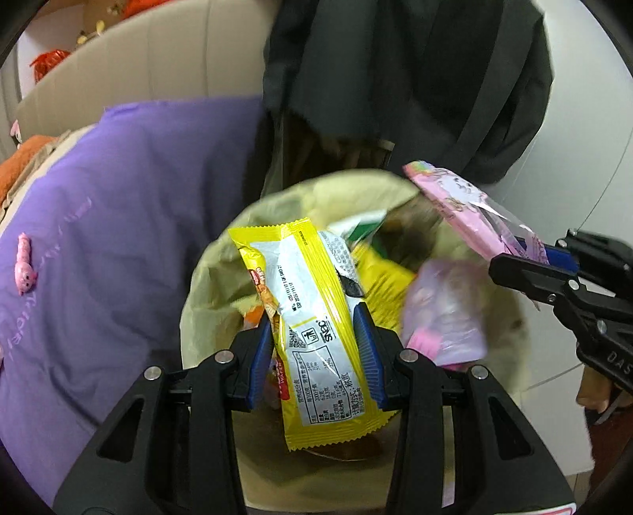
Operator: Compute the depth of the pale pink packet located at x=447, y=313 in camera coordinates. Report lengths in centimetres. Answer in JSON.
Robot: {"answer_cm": 13.4}
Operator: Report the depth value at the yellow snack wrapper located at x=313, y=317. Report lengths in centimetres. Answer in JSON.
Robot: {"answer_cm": 11.0}
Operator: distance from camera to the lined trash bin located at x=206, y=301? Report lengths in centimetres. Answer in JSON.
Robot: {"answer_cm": 13.6}
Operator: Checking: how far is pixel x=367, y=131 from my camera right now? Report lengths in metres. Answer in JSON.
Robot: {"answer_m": 0.413}
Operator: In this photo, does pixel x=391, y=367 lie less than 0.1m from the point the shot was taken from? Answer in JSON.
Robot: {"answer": true}
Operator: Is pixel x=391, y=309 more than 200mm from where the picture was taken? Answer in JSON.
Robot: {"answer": false}
